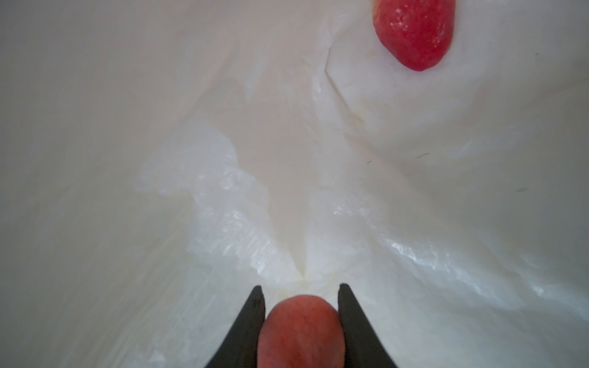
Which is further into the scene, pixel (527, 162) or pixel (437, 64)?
Pixel (437, 64).
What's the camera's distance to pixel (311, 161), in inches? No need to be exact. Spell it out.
Eight inches.
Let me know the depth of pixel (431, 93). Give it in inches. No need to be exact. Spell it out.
Six inches.
